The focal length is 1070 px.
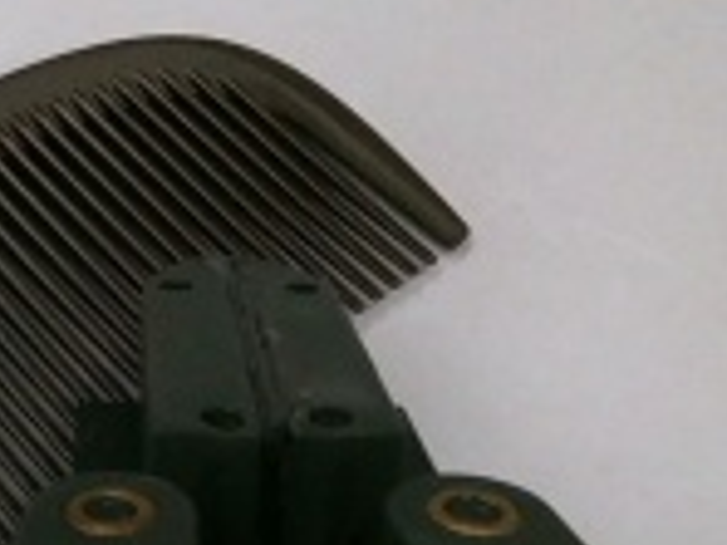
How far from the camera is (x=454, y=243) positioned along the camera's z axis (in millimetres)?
129

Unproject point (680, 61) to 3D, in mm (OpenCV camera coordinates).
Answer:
(39, -27, 149)

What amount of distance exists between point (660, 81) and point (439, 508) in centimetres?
9.2

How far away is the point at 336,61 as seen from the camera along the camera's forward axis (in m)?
0.144

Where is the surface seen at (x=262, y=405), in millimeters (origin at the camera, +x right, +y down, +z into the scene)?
(-8, 10, 80)

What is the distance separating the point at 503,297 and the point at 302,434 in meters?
0.057

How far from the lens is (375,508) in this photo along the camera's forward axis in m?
0.075

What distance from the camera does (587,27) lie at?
0.151 m

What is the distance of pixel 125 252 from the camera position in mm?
113

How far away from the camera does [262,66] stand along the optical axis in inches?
5.19

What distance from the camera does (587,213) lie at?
134 mm

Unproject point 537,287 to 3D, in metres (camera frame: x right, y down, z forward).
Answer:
(0.019, 0.002, 0.128)

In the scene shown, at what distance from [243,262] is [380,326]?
25 mm

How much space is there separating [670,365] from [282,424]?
6.1cm

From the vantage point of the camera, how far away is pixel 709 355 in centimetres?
12.6

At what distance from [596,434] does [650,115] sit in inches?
1.80

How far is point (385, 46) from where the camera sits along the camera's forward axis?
0.146 metres

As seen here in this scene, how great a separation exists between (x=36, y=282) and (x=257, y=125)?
0.109ft
